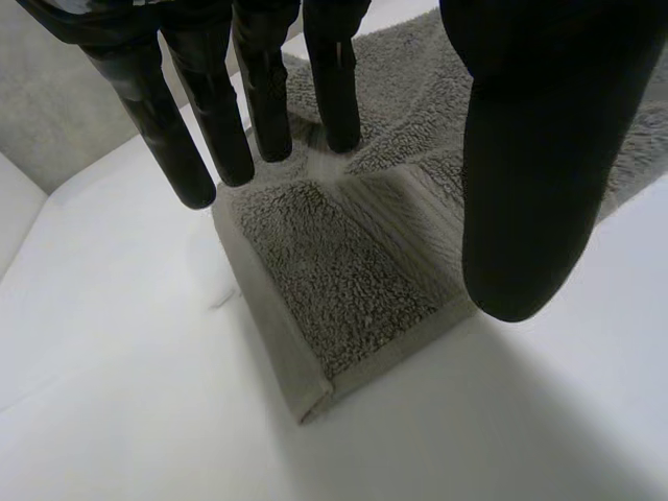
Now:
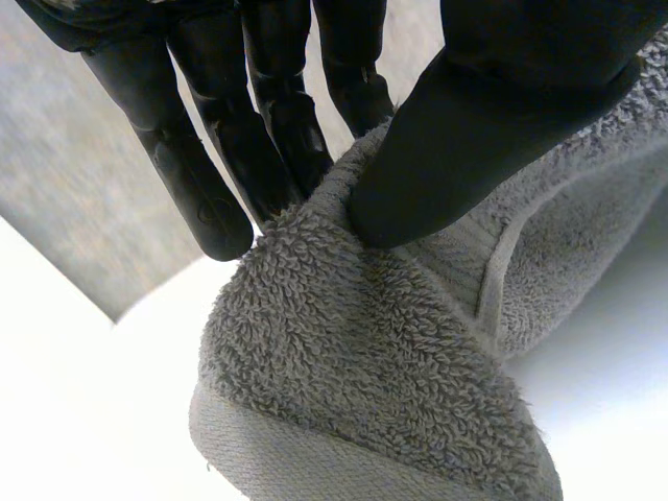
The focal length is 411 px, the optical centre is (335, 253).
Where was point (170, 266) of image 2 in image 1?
[107, 138]
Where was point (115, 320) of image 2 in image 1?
[48, 194]
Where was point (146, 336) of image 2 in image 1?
[77, 202]
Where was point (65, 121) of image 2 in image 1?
out of view
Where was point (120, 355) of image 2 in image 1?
[49, 220]
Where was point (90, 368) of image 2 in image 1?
[15, 231]
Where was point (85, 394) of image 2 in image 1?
[8, 252]
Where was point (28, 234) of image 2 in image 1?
out of view
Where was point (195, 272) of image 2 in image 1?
[133, 144]
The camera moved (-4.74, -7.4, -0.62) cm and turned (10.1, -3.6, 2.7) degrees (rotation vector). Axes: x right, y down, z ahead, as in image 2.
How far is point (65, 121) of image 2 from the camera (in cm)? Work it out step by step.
Match in image 1: out of view, so can't triangulate
Depth: about 60.9 cm
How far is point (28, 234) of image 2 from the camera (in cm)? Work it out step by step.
Match in image 1: out of view, so can't triangulate
Depth: about 64.2 cm
